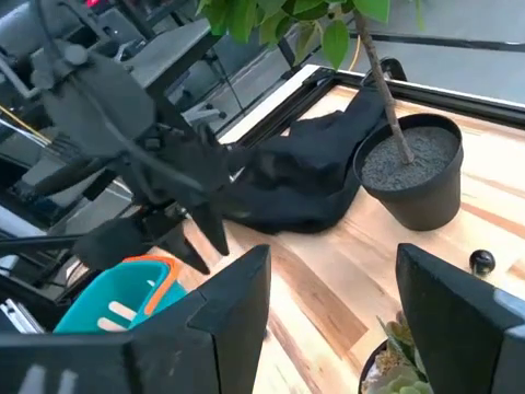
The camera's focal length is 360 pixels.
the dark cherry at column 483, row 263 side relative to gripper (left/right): Right.
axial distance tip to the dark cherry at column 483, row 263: 21.7 centimetres.
